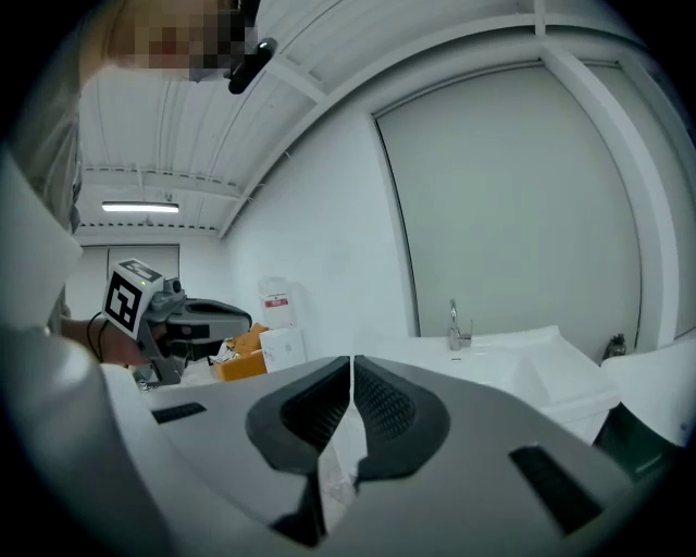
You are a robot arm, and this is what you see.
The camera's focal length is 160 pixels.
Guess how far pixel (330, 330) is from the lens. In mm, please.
Approximately 1247 millimetres.
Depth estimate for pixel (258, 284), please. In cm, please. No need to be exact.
Approximately 136 centimetres.
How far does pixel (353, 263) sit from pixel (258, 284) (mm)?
It comes to 908 millimetres.
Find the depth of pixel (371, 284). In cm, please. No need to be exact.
I'd estimate 100 centimetres.
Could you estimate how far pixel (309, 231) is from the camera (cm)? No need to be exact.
135 centimetres or so.
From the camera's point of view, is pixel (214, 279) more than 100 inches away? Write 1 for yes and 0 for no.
1
